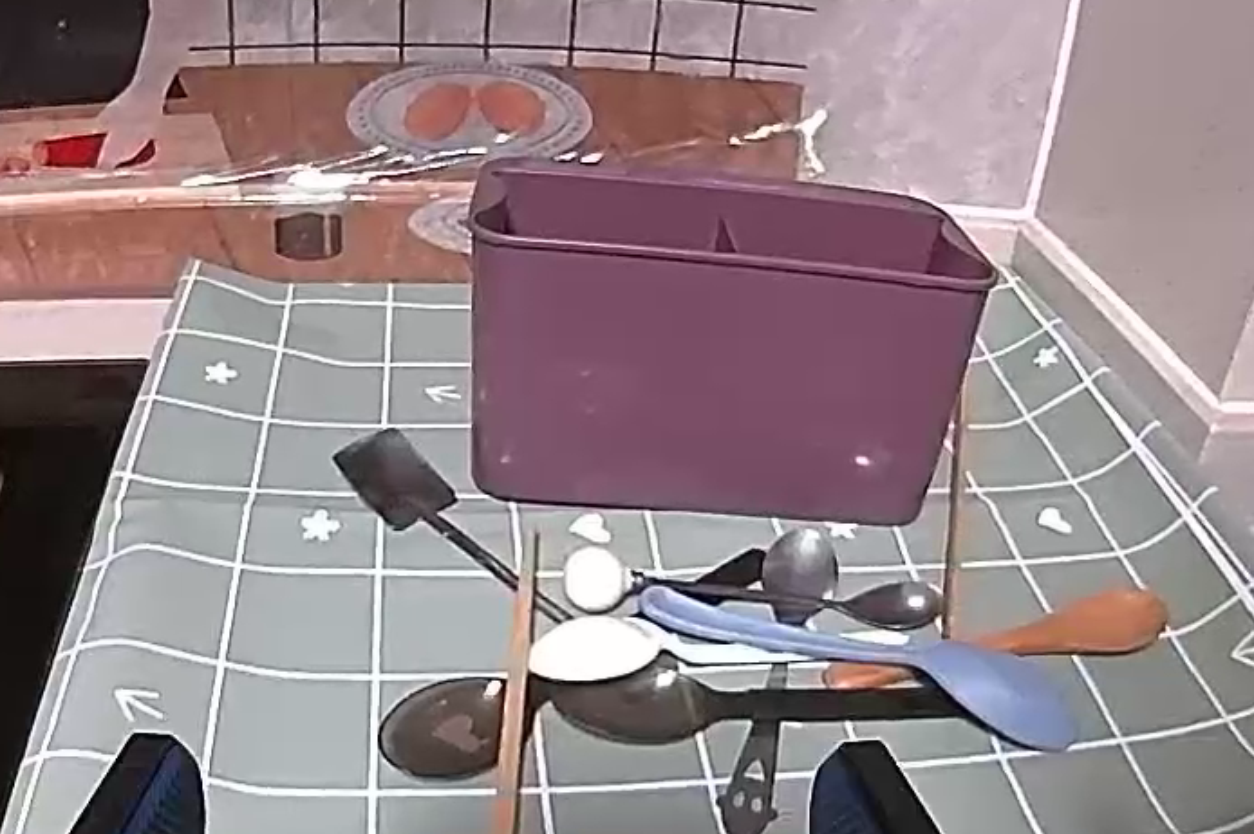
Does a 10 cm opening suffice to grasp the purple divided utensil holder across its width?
no

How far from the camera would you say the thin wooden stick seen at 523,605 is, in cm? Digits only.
36.9

